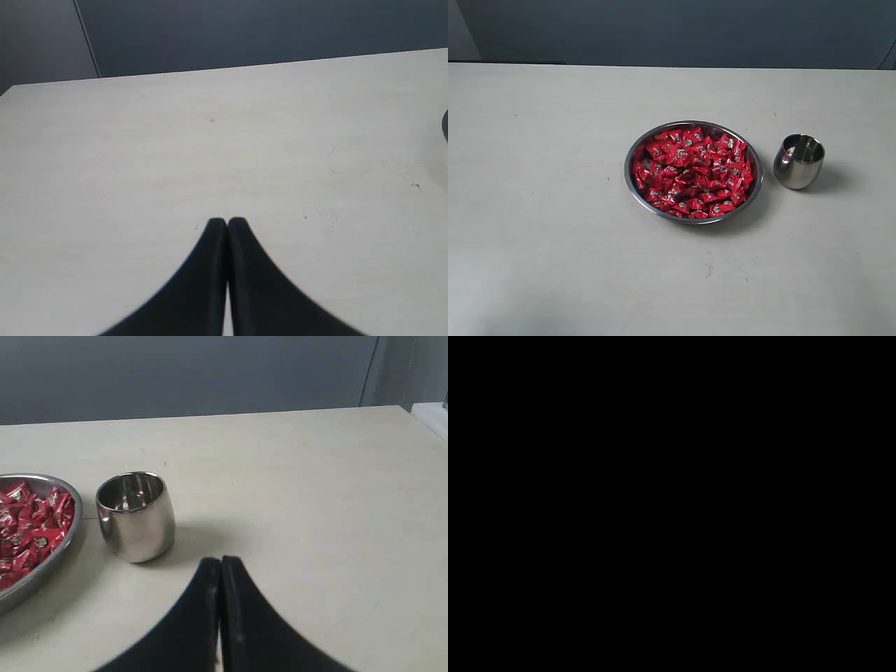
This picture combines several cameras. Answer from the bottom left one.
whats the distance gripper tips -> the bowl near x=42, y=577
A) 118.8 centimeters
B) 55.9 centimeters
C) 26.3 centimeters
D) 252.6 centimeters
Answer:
C
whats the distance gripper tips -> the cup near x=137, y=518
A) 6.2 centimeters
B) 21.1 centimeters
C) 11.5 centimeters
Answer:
B
